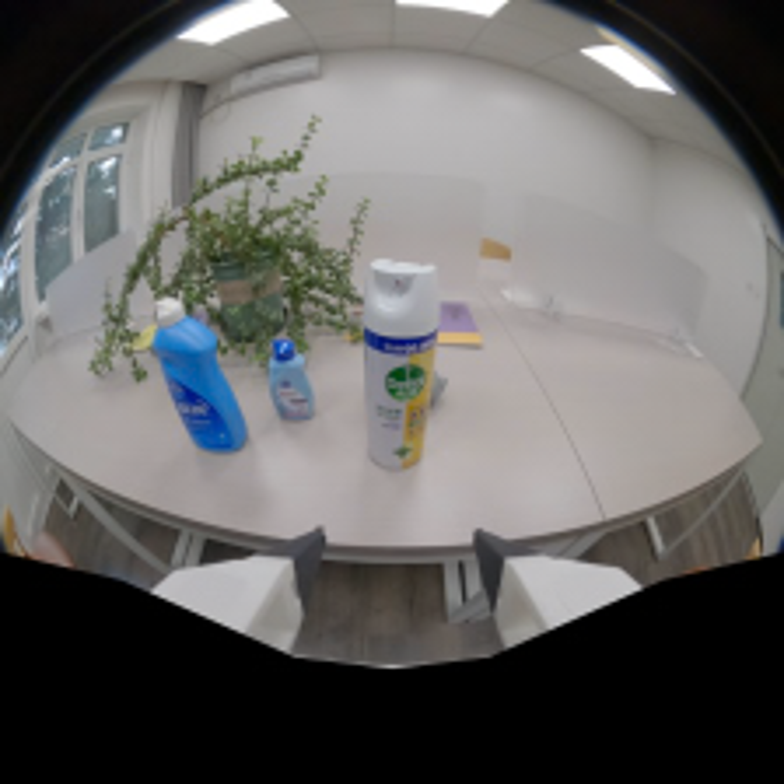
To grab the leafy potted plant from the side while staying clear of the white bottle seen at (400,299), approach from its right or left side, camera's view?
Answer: left
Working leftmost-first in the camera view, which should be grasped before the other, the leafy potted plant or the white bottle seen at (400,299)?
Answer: the leafy potted plant
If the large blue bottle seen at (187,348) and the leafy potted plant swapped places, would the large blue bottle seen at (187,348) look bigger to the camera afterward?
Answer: no
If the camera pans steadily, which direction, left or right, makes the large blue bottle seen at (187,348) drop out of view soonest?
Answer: right
